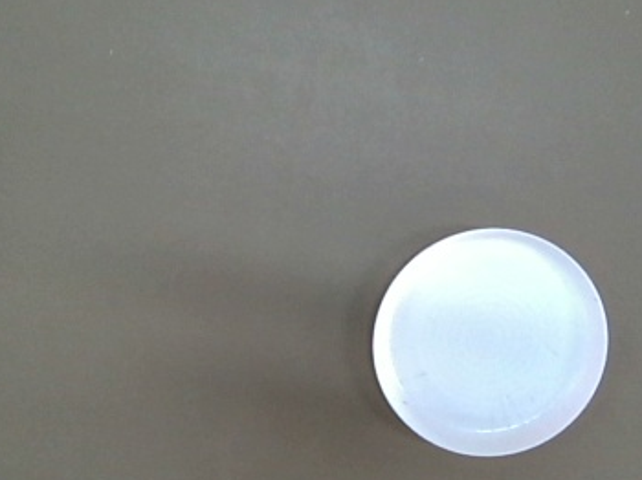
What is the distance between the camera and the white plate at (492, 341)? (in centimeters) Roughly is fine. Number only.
57
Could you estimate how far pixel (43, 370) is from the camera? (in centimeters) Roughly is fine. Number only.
59
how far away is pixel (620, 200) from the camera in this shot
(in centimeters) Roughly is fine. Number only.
56
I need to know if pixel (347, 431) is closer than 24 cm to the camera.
no
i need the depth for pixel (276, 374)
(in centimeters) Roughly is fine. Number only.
58
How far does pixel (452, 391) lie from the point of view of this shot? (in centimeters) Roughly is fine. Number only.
57
